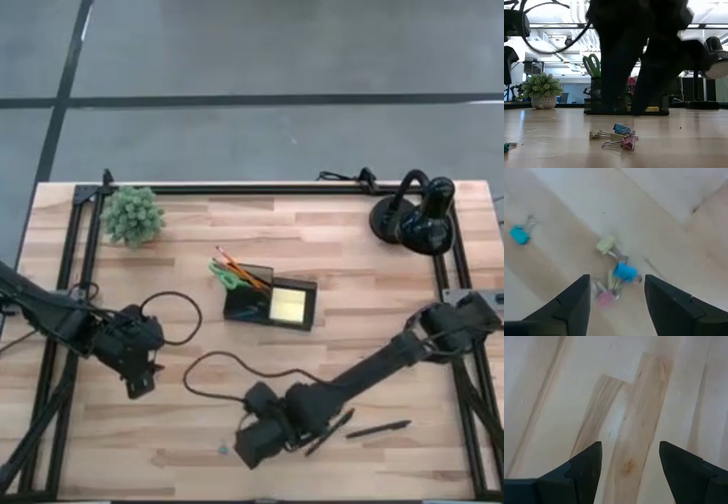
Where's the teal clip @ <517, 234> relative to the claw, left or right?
left
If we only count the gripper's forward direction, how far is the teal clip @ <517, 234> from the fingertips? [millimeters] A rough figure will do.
47
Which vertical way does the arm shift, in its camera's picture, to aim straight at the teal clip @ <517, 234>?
up
